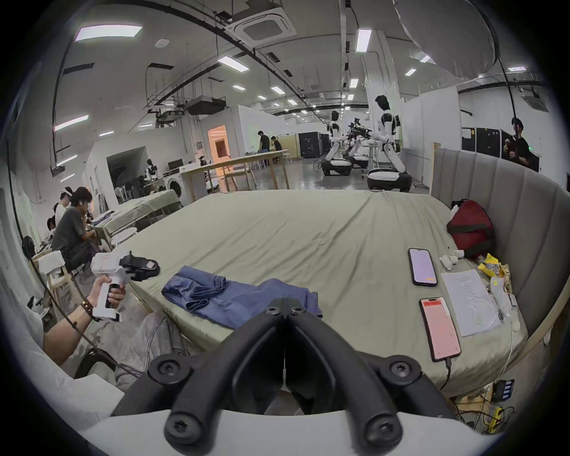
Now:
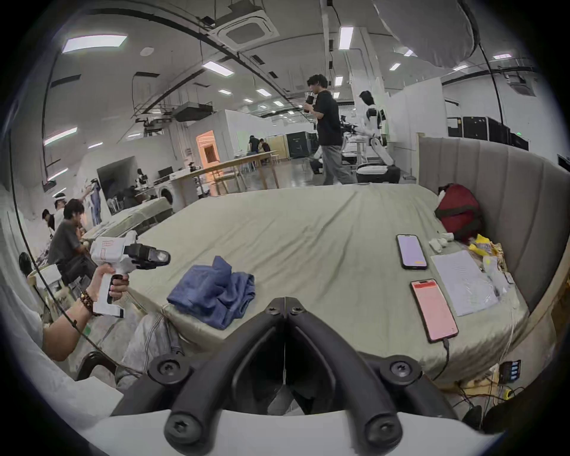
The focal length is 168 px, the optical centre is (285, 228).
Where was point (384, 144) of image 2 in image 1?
[397, 150]
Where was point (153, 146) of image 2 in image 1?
[164, 137]
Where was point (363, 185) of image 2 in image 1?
[376, 192]
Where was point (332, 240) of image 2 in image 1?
[345, 250]
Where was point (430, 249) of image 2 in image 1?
[441, 266]
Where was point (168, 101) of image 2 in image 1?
[181, 94]
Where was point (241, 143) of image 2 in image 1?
[253, 140]
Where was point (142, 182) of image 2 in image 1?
[151, 172]
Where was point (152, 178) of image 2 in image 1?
[162, 169]
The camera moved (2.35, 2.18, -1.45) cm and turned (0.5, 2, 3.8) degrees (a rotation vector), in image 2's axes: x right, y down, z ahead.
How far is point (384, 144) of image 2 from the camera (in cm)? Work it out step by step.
In image 1: (397, 150)
Lens distortion: too large to triangulate
Depth by eye ≈ 209.4 cm
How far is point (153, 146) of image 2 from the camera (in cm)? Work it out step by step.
In image 1: (164, 137)
Lens distortion: too large to triangulate
Depth by eye ≈ 542.2 cm
